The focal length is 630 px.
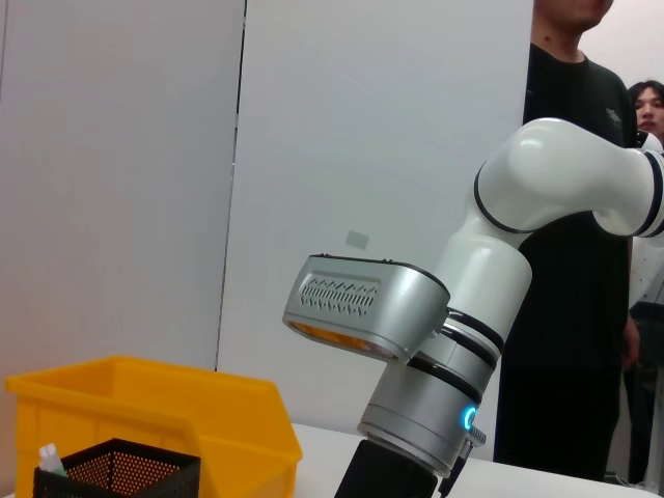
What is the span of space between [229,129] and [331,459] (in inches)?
18.62

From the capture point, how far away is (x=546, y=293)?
3.463 ft

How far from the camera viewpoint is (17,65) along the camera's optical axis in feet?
1.854

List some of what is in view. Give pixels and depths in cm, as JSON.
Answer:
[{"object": "trash can", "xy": [145, 414], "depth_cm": 47.5}, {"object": "pen holder", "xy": [115, 472], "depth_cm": 43.3}]

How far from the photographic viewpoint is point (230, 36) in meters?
0.892

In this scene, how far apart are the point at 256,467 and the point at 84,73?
1.383 ft

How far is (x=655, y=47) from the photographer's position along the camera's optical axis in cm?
213.8

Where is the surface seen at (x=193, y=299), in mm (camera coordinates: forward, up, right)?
(857, -65, -177)

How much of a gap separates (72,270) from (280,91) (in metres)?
0.404

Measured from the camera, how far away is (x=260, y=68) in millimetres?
908

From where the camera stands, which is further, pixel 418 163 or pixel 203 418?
pixel 418 163

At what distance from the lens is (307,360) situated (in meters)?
0.887

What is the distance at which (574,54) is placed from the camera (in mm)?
1072

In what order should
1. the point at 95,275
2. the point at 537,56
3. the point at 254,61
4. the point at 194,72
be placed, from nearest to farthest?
the point at 95,275 → the point at 194,72 → the point at 254,61 → the point at 537,56

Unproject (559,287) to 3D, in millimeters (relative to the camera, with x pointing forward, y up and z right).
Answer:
(1054, -61, 390)

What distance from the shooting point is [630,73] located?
2159 mm

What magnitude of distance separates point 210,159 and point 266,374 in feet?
1.029

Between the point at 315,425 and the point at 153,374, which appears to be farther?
the point at 315,425
